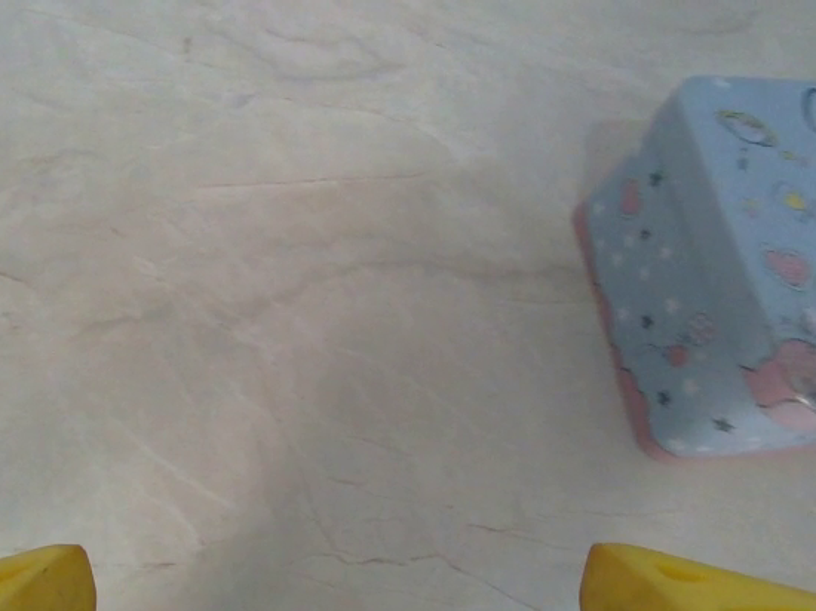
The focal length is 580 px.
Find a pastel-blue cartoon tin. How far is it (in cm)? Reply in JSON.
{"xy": [711, 281], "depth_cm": 19.3}
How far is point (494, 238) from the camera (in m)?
0.261
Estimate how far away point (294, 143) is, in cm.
26.3
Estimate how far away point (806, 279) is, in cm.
18.2
